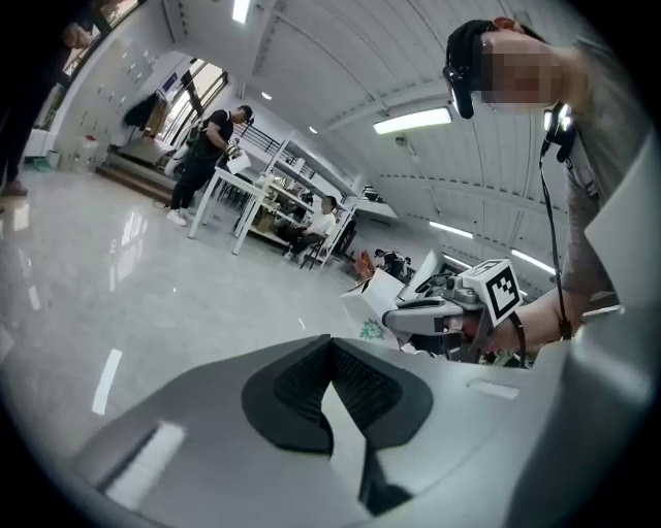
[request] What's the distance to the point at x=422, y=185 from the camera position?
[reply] Roughly 300.8cm.
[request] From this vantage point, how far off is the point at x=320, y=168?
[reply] Depth: 289.7cm.
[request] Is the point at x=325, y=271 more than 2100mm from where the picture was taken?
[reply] Yes
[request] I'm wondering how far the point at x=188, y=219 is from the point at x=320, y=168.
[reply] approx 249.3cm
